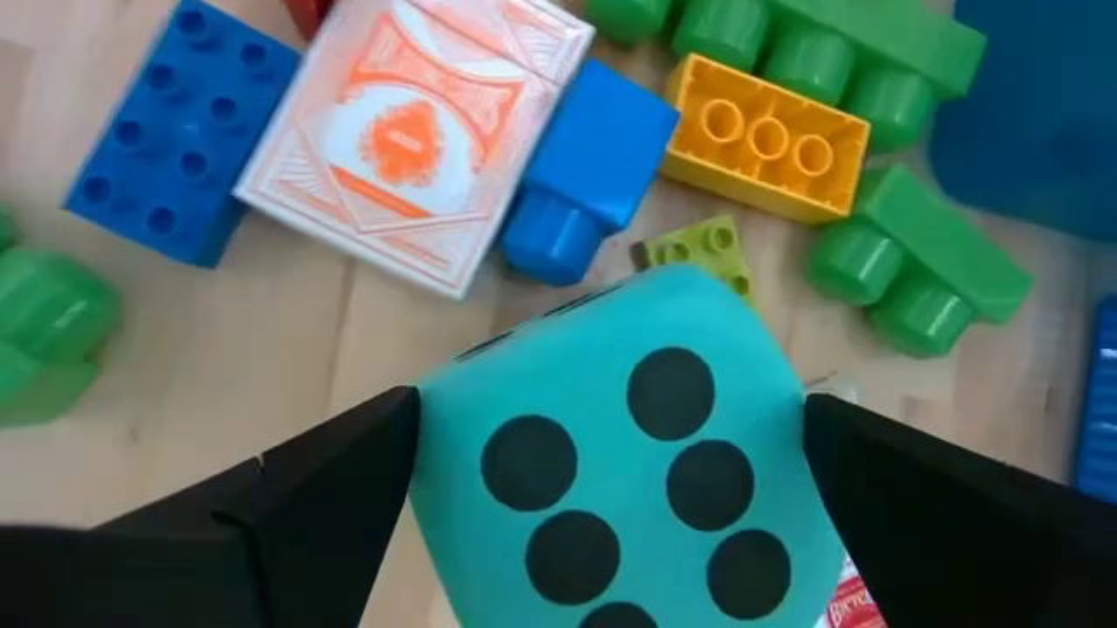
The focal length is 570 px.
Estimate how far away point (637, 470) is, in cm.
10.4
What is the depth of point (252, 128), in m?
0.15
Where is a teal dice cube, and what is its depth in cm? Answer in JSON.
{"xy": [618, 505], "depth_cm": 10.4}
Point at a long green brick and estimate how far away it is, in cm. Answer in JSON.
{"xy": [904, 260], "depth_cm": 18.1}
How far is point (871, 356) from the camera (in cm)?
20.7
